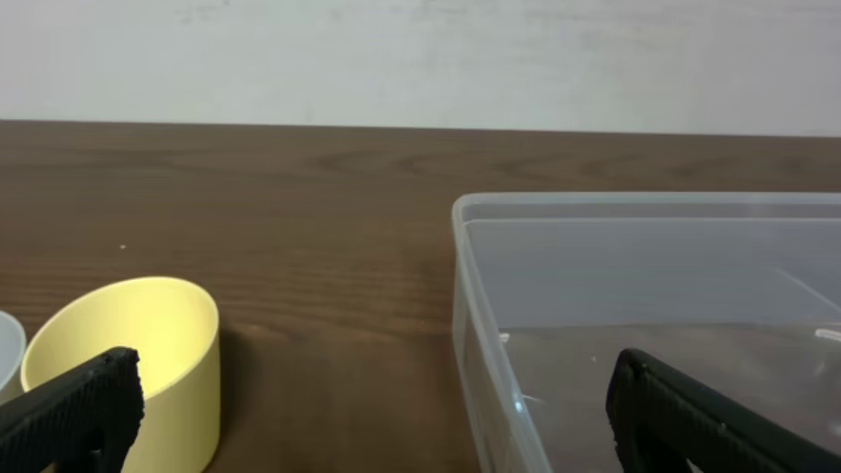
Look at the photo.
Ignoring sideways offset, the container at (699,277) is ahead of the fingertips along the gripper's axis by 191 millimetres.
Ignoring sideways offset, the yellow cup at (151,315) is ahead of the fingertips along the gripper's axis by 122 millimetres.
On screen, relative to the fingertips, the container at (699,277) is higher.
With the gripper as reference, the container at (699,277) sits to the right.
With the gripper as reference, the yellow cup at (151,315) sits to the left.
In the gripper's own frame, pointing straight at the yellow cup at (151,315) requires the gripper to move down.
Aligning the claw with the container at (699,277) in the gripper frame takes 214 millimetres right and 110 millimetres down.
